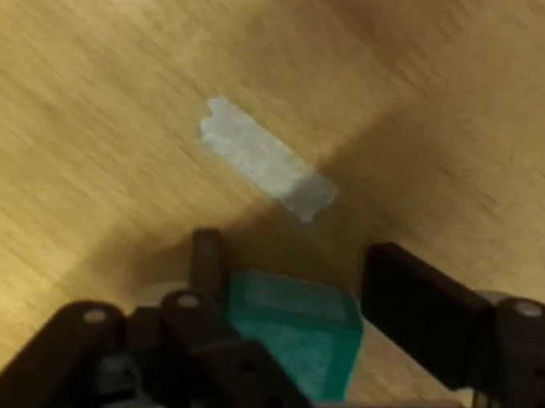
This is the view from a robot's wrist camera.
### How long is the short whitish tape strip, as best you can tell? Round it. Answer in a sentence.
The span of the short whitish tape strip along its longest direction is 4 cm.

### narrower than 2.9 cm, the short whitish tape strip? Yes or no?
Yes.

